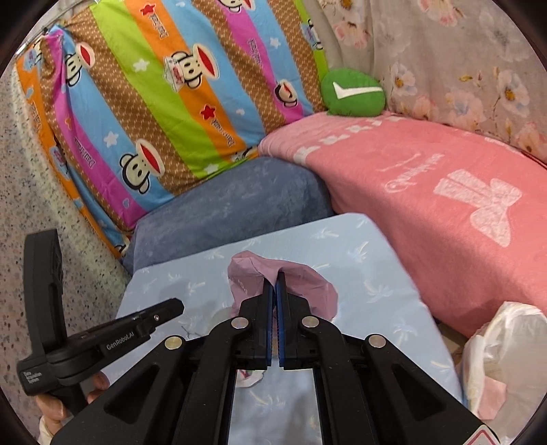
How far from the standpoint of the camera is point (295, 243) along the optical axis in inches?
17.46

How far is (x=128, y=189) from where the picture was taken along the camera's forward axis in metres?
0.719

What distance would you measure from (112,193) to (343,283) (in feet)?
2.930

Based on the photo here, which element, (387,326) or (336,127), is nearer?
(387,326)

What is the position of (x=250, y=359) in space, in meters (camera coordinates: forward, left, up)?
(0.067, 0.009, -0.047)

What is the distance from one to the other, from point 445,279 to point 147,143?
1.041m

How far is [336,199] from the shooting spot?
65.5 centimetres

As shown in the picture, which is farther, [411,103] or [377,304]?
[411,103]

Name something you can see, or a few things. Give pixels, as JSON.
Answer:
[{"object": "purple bag", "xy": [301, 291]}, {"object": "white trash bag", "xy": [505, 359]}]

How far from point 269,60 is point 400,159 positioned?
729mm

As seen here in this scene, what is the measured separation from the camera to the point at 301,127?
92.8 centimetres

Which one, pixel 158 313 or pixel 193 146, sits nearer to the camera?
pixel 158 313

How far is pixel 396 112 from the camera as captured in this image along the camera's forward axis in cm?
86.9

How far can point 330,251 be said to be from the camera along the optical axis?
0.398 meters

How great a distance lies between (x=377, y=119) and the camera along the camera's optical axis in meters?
0.823

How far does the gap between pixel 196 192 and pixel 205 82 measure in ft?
1.571

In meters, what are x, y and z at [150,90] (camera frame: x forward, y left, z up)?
(0.576, 0.476, 0.535)

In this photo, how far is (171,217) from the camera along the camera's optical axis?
74.5 cm
